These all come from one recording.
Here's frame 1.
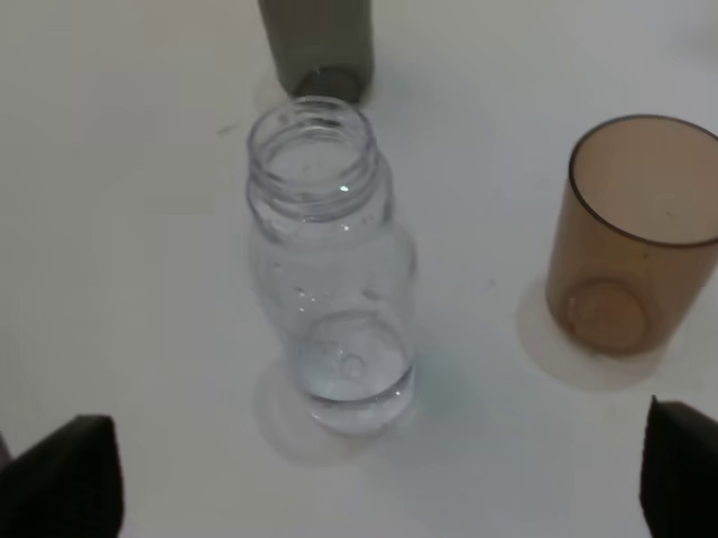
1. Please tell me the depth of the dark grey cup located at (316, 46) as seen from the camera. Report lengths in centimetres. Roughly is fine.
41cm
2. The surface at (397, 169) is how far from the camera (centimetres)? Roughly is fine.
41cm
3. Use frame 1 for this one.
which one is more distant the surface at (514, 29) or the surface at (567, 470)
the surface at (514, 29)
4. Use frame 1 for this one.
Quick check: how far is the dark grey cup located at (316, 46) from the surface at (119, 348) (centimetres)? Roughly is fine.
21cm
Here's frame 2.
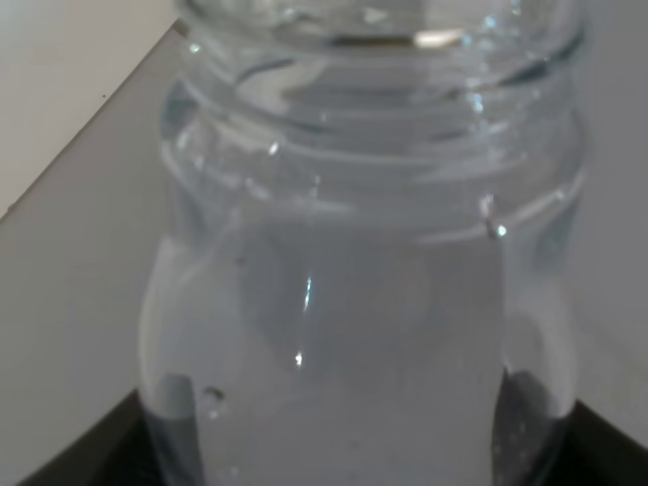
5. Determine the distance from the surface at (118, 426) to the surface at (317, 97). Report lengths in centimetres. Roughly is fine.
27cm
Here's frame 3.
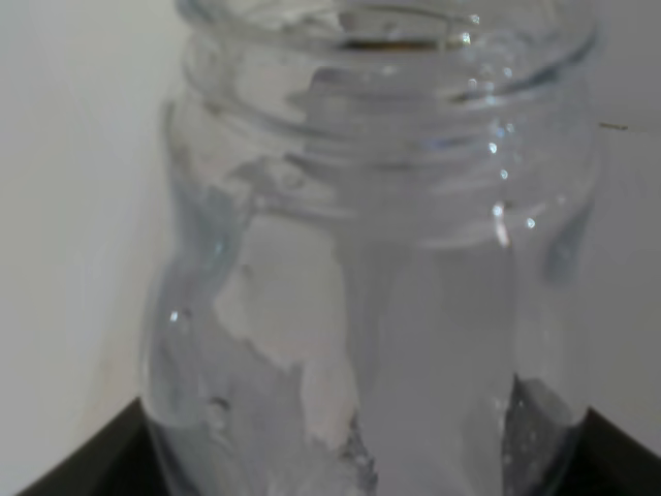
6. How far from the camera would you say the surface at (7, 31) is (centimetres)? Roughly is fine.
23cm
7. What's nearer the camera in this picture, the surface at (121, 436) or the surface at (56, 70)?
the surface at (121, 436)
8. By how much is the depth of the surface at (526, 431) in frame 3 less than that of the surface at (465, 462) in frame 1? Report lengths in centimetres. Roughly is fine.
20cm
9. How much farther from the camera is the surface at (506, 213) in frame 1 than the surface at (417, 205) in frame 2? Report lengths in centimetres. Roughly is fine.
8cm
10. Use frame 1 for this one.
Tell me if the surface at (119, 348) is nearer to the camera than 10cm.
no
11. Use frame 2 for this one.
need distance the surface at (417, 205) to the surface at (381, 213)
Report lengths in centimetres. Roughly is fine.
2cm
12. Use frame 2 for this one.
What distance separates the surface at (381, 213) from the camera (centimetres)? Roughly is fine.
31cm
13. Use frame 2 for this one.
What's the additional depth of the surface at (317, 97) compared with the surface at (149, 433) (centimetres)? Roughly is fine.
23cm
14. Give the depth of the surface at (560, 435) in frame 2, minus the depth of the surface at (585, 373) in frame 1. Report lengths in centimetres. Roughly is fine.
-24cm
